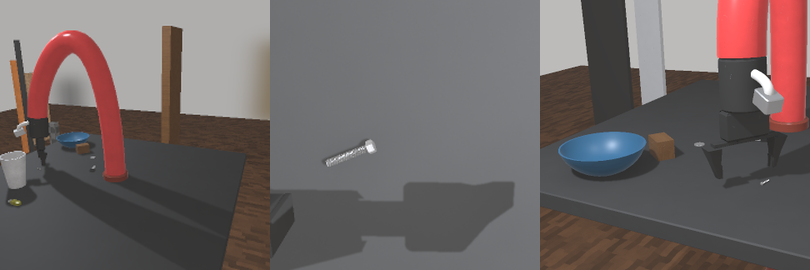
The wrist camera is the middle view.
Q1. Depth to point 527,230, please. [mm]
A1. The camera is 153 millimeters from point 527,230.

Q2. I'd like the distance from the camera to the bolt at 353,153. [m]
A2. About 0.144 meters.

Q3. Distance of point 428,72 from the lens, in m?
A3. Point 428,72 sits about 0.137 meters away.

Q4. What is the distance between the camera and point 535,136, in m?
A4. It's about 0.142 meters away.

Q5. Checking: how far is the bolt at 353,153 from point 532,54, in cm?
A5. Estimated: 7.6 centimeters.

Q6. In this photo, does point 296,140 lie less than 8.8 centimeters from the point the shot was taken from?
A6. Nope

